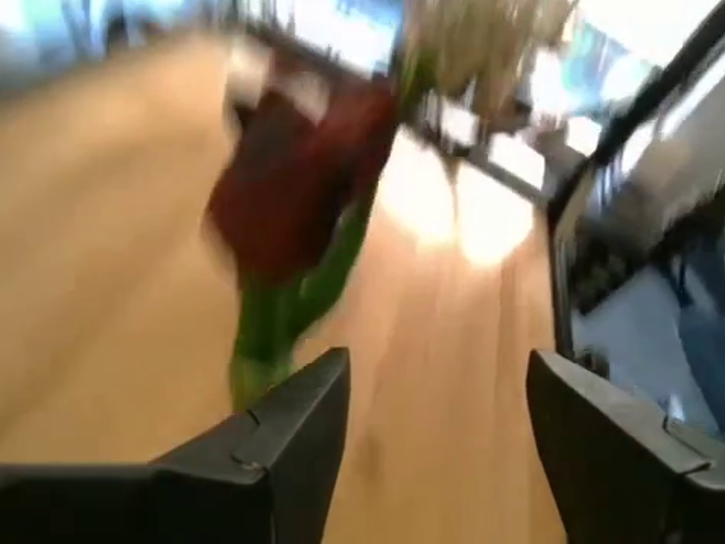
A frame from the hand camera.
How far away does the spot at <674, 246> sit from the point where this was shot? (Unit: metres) 0.973 m
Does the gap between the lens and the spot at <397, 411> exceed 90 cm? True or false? false
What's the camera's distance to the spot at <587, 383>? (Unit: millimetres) 80 mm
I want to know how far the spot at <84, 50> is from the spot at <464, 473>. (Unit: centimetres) 65.7 cm
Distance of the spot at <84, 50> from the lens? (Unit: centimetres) 62.0 cm
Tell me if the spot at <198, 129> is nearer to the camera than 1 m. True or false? true
